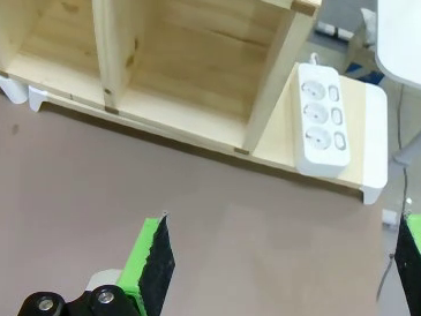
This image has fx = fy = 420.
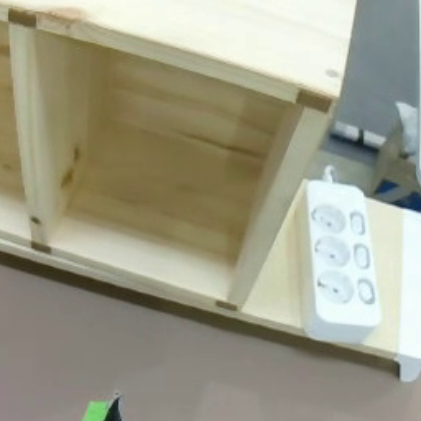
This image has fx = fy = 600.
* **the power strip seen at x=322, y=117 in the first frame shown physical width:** 7.5 cm
